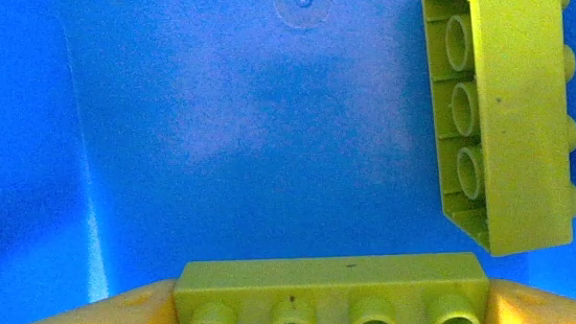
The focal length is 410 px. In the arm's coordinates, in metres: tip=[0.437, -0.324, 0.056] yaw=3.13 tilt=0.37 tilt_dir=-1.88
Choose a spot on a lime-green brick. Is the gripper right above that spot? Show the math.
Lime-green brick: at (332, 283)
Spot straight below the gripper: (331, 301)
Gap right in the image ≈ -0.001 m
Gap up in the image ≈ 0.008 m
Image right, in the arm's axes = (cos(yaw), sin(yaw)) = (cos(3.13), sin(3.13)) = (-1.000, 0.012)
Image up, in the arm's axes = (-sin(yaw), cos(yaw)) = (-0.012, -1.000)
Move = gap right · image right + gap up · image up = -0.001 · (-1.000, 0.012) + 0.008 · (-0.012, -1.000) = (0.001, -0.008) m
New position = tip + move = (0.437, -0.324) + (0.001, -0.008) = (0.438, -0.332) m
Distance to move = √(0.001² + (-0.008)²) = 0.008 m
Lined up (within 0.02 m)? 0.008 < 0.02, so yes
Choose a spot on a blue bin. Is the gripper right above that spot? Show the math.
Blue bin: at (261, 103)
Spot straight below the gripper: (331, 301)
Gap right in the image ≈ -0.016 m
Gap up in the image ≈ 0.045 m
Image right, in the arm's axes = (cos(yaw), sin(yaw)) = (cos(3.13), sin(3.13)) = (-1.000, 0.012)
Image up, in the arm's axes = (-sin(yaw), cos(yaw)) = (-0.012, -1.000)
Move = gap right · image right + gap up · image up = -0.016 · (-1.000, 0.012) + 0.045 · (-0.012, -1.000) = (0.015, -0.045) m
New position = tip + move = (0.437, -0.324) + (0.015, -0.045) = (0.452, -0.369) m
Distance to move = √(0.015² + (-0.045)²) = 0.047 m
Lined up (within 0.02 m)? 0.047 ≥ 0.02, so no
